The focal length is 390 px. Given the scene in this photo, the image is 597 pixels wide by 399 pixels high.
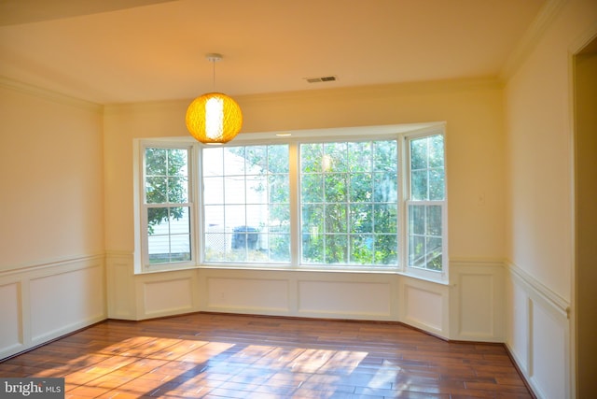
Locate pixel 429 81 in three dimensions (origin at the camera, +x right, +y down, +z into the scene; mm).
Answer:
(1335, -1198, 4016)

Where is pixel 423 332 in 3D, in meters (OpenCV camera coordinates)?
(1.34, 1.42, 4.24)

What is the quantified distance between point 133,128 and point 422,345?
4.08m

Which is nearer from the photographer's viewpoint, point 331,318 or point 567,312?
point 567,312

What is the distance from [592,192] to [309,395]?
226 centimetres

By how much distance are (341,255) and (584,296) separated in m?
2.90

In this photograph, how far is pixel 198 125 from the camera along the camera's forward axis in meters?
2.92

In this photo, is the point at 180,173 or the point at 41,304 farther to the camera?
the point at 180,173

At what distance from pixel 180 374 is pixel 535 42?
3738mm

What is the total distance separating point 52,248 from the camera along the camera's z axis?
4.16 meters

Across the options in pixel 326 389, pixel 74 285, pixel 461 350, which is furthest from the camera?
pixel 74 285

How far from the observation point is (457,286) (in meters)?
3.98

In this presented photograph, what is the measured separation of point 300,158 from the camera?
493cm

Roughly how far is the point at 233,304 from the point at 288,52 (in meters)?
3.22

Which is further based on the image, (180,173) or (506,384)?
(180,173)

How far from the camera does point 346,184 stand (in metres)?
4.79

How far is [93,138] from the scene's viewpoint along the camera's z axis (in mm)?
4750

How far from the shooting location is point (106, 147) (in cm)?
489

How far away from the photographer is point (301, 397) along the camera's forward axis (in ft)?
9.53

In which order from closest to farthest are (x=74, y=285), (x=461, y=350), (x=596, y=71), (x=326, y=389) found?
(x=596, y=71) < (x=326, y=389) < (x=461, y=350) < (x=74, y=285)

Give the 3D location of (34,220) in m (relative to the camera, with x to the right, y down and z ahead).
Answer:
(-2.66, 0.21, 3.96)

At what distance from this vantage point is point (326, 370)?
11.0 feet

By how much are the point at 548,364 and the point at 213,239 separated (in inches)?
152
